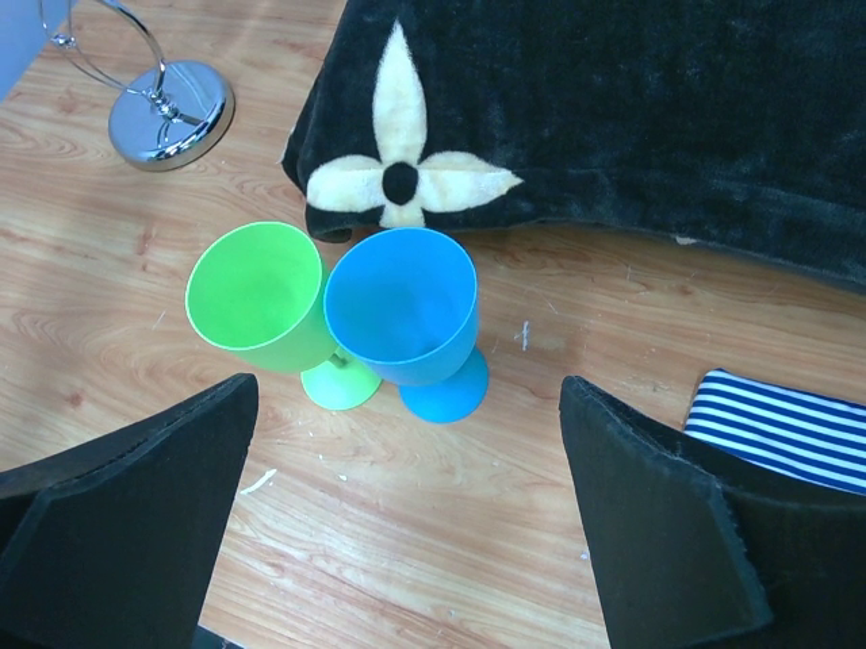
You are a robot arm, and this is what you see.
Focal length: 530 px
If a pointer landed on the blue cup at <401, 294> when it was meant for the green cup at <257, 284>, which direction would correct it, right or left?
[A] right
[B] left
B
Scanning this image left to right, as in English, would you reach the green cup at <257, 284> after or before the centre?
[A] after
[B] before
B
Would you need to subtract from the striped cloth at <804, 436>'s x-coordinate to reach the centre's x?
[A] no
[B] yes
B
